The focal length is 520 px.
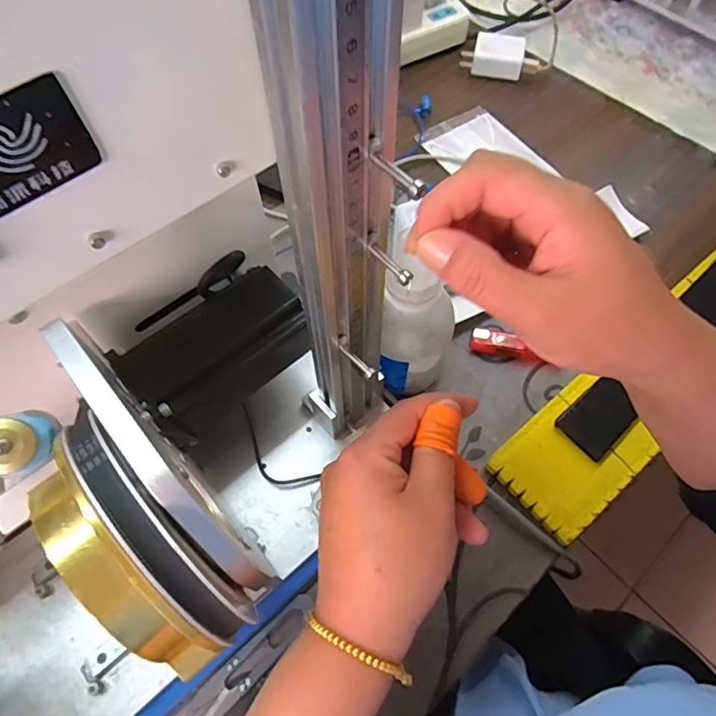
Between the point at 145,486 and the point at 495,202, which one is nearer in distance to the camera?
the point at 145,486

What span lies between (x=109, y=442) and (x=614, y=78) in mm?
702

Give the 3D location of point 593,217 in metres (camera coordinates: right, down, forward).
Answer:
(0.095, -0.057, 0.210)

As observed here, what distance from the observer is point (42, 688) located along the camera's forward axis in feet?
1.054

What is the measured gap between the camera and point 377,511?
239 mm

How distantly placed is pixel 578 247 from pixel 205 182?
0.590ft

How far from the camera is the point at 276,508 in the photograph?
373 millimetres

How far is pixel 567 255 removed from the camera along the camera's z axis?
0.213m

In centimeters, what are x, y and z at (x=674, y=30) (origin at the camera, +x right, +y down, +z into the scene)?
(40.1, -41.6, 66.1)

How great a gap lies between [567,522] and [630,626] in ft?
0.422

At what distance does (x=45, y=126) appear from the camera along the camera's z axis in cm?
19.5

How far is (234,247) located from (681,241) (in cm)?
42.9

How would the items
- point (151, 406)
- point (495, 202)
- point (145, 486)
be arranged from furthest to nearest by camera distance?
point (151, 406) > point (495, 202) > point (145, 486)

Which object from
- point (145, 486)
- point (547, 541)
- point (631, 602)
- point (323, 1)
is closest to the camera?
point (323, 1)

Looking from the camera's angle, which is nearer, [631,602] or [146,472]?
[146,472]

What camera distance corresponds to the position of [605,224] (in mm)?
213

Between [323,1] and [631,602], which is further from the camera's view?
[631,602]

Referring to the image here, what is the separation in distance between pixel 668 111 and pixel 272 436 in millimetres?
581

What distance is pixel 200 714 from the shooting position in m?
0.334

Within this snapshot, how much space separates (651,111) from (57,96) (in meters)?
0.637

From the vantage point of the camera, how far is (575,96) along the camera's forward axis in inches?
24.72

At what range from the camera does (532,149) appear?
1.849 ft

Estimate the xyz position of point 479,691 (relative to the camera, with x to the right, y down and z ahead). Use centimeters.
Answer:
(8.4, 23.2, 36.2)
